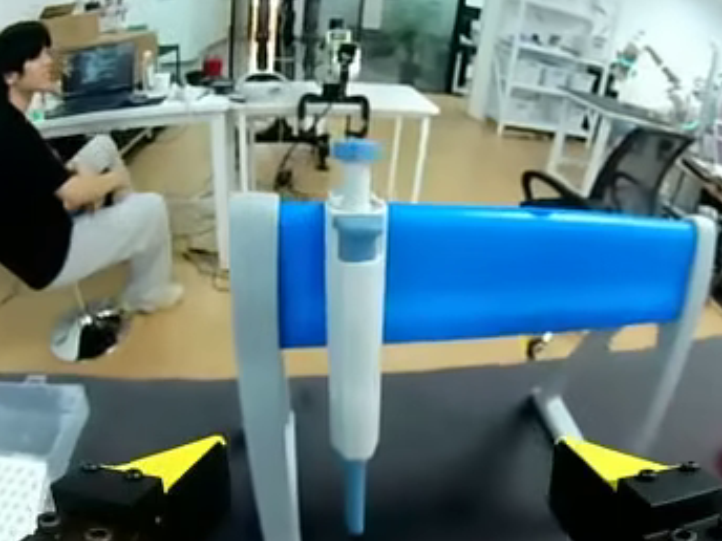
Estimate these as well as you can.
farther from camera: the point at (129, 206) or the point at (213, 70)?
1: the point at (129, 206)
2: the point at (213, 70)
2
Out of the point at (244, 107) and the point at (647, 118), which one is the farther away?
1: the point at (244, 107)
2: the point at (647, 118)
2
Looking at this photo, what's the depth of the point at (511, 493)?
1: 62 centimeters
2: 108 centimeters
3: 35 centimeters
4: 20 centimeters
3
